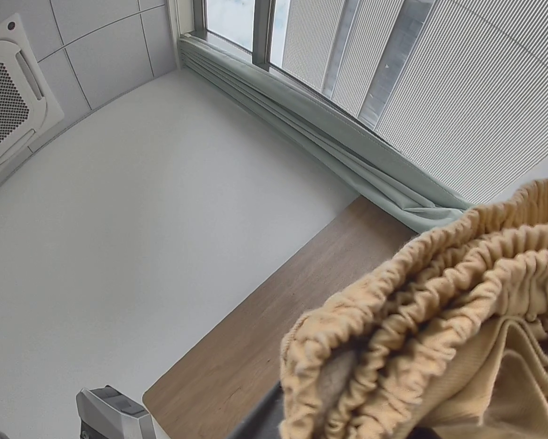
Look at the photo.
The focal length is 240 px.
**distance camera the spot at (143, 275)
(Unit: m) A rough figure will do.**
Around 1.11 m.

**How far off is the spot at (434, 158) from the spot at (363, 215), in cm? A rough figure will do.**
46 cm

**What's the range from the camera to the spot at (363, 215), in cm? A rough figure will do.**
Estimated at 121 cm.

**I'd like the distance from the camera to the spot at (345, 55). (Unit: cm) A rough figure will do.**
Maybe 105 cm.

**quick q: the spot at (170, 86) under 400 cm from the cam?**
Yep

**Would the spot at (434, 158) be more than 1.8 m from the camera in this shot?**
Nope

